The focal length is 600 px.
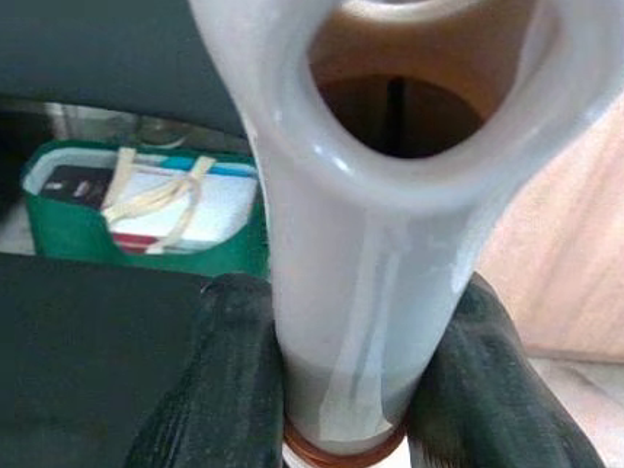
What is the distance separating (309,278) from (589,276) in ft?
2.858

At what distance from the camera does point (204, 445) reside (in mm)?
59

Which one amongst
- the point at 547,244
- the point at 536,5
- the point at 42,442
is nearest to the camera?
the point at 536,5

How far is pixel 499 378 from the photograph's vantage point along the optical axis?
66mm

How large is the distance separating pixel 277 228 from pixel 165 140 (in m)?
1.023

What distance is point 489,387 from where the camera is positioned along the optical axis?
0.214 feet

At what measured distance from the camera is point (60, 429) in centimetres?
41.9

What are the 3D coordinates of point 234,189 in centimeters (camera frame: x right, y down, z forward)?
(-12.0, -6.8, 92.8)

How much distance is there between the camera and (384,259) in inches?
2.25

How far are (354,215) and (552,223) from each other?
30.94 inches

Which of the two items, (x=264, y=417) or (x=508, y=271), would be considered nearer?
(x=264, y=417)

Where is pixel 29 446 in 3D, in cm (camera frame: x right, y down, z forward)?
(-20.0, 15.1, 40.6)

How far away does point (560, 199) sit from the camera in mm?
753

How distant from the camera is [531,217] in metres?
0.772

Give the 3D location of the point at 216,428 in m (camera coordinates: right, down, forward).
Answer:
(-0.010, 0.020, 0.061)

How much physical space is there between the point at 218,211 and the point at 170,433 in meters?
0.840

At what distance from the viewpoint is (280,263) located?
2.54 inches

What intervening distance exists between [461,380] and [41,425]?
1.413ft

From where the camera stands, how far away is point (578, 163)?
2.352 feet

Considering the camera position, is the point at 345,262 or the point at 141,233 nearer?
the point at 345,262

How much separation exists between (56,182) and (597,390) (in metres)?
0.946

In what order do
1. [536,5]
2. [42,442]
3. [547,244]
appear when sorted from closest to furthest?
[536,5]
[42,442]
[547,244]

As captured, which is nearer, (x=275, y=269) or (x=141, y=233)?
(x=275, y=269)
